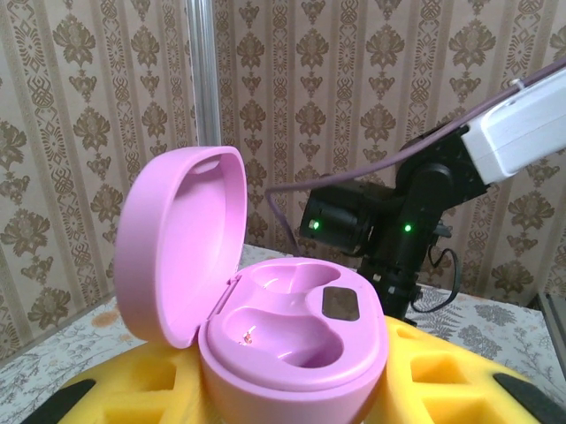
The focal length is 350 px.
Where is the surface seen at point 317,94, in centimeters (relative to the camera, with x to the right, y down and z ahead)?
(6.3, -24.0, 70.2)

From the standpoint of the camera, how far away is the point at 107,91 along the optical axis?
0.598 metres

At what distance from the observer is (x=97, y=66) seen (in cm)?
57.4

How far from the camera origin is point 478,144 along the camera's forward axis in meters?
0.271

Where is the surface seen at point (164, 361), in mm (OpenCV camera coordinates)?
(-24, 29, 67)

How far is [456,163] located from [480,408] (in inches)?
10.17

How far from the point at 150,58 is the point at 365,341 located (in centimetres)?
73.7

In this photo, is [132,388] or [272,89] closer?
[132,388]

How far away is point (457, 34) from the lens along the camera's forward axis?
22.29 inches

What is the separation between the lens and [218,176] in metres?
0.098

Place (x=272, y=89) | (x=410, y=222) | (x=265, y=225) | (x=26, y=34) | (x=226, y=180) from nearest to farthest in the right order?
(x=226, y=180)
(x=410, y=222)
(x=26, y=34)
(x=272, y=89)
(x=265, y=225)

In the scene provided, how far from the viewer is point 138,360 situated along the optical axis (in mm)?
67

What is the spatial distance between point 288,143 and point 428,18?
34.9 cm

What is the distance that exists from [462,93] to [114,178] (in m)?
0.643

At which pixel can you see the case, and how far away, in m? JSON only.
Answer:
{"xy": [292, 340], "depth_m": 0.074}

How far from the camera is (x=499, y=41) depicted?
546 mm

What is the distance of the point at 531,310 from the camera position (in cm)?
58.9

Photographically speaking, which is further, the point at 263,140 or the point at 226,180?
the point at 263,140
